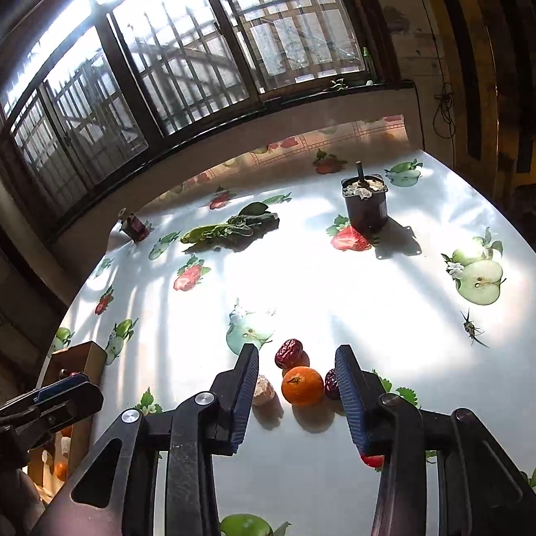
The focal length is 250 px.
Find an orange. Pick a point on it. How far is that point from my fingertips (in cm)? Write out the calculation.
Where the fingertips would meet: pixel (296, 354), depth ≈ 12.9 cm
Orange: pixel (302, 382), depth ≈ 19.1 cm
Forward = object depth - fingertip depth = 19.1 - 12.9 = 6.2 cm
Right of the fingertips ≈ 0.5 cm
Down from the fingertips ≈ 4.1 cm
Distance = √(forward² + right² + down²) = √(6.2² + 0.5² + 4.1²) = 7.4 cm
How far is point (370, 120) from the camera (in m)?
0.447
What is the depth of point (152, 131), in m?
1.064
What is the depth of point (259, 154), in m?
0.533
